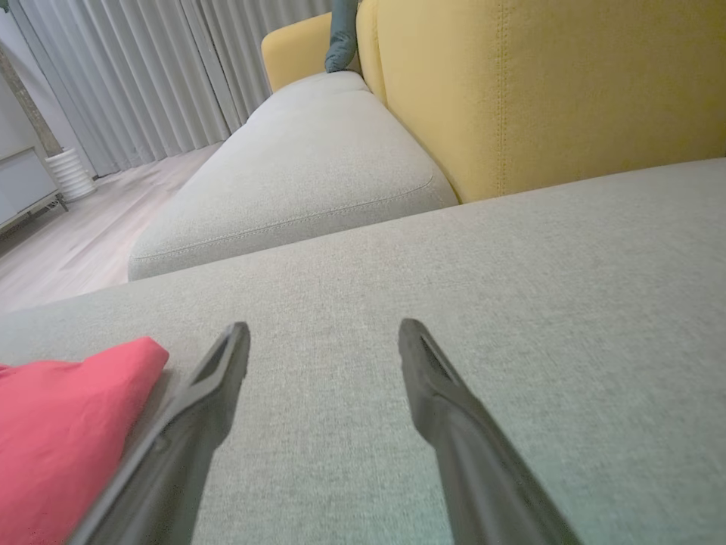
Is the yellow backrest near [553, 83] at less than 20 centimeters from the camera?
No.
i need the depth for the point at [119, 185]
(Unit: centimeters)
Approximately 297.2 centimeters.
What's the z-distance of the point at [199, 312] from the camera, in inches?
Approximately 11.4 inches.
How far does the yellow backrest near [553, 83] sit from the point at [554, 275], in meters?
Approximately 0.292 meters.
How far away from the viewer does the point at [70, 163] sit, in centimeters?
Approximately 282.4 centimeters.
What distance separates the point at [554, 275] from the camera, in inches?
Approximately 9.7 inches.
